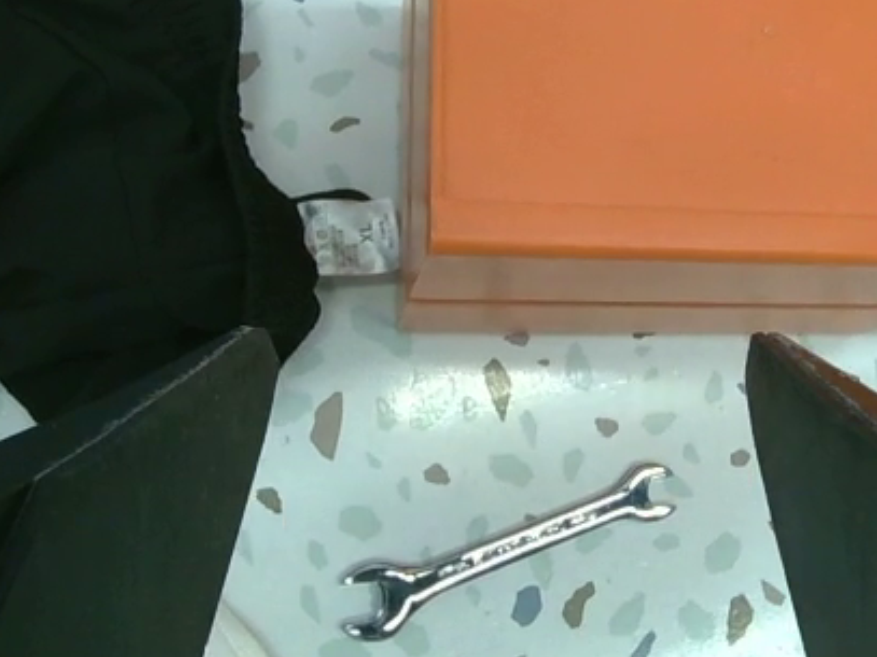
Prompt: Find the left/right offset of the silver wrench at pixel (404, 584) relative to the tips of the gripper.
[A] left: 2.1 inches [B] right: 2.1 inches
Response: A

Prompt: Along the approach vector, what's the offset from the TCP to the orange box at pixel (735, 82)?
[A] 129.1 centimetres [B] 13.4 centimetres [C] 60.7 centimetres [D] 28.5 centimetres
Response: B

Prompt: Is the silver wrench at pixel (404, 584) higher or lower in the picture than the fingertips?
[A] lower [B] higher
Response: A

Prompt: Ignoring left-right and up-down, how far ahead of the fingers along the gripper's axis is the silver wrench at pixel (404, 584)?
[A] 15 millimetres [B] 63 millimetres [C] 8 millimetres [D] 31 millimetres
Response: D

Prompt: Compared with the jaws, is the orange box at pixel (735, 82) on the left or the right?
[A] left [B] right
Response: B

